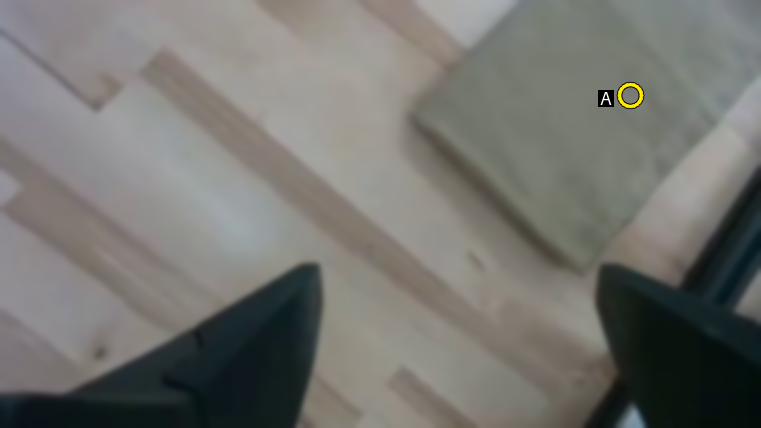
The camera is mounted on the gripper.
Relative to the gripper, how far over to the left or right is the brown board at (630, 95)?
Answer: right by 0.099 m
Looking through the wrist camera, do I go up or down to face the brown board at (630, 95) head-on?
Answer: up
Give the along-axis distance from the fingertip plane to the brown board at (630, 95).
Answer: 0.177 m
